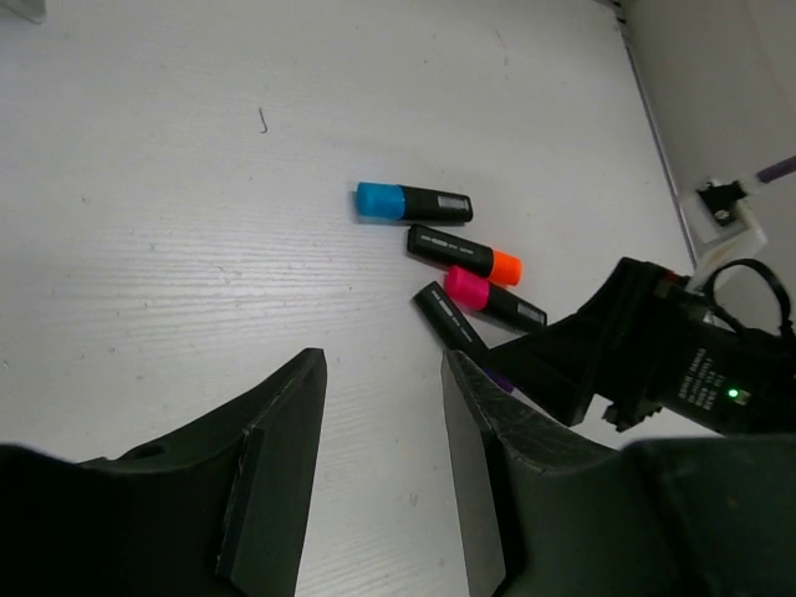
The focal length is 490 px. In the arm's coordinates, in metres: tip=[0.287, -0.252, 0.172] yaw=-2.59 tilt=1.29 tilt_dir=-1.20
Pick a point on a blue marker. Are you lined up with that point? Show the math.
Blue marker: pixel (391, 202)
Spot straight below the gripper: (243, 416)
Error right in the image ~ 0.085 m
Error up in the image ~ 0.157 m
Image right, in the arm's axes = (cos(yaw), sin(yaw)) = (cos(-2.59), sin(-2.59)) = (-0.852, -0.524)
Image up, in the arm's axes = (-sin(yaw), cos(yaw)) = (0.524, -0.852)
Move = error right * image right + error up * image up = 0.085 * (-0.852, -0.524) + 0.157 * (0.524, -0.852) = (0.010, -0.178) m
Target = tip + move = (0.287, -0.252) + (0.010, -0.178) = (0.297, -0.430) m
Distance to move = sqrt(0.010**2 + (-0.178)**2) = 0.178 m
Lined up (within 0.02 m)? 0.178 >= 0.02, so no
